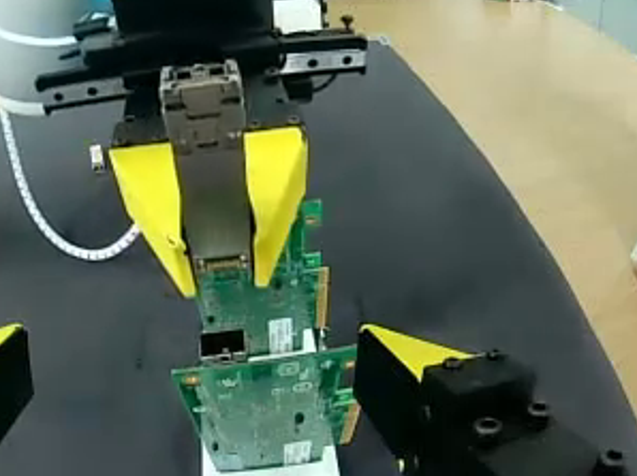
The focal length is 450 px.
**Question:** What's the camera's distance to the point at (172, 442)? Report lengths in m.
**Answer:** 0.256m

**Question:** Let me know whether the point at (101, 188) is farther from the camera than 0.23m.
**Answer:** Yes

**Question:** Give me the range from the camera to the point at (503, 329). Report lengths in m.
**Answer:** 0.316m

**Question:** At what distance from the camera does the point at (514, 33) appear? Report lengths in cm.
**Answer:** 275.5cm

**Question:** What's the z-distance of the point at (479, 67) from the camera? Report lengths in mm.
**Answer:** 2334mm

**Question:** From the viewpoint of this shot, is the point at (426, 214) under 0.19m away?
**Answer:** No

